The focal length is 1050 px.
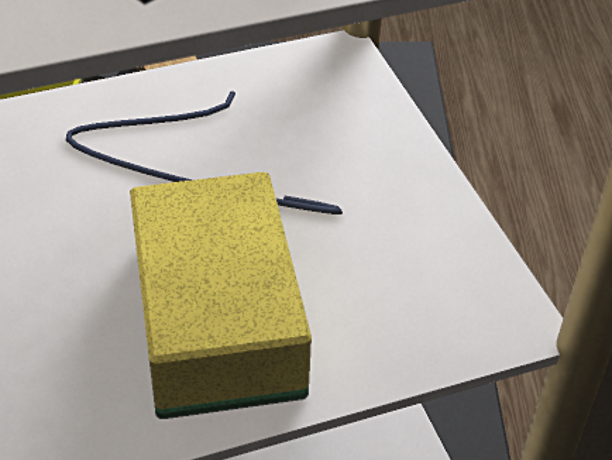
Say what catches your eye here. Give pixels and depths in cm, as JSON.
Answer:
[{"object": "sponge", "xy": [219, 297], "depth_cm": 40.1}]

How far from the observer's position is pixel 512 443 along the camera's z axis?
1.622 metres

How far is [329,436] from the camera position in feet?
2.065

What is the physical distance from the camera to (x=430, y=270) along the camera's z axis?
0.465 metres

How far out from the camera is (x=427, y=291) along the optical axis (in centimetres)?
45.7

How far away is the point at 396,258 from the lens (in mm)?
469

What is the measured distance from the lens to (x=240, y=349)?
0.386 meters

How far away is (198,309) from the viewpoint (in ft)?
1.300

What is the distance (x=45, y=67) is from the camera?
0.251 meters
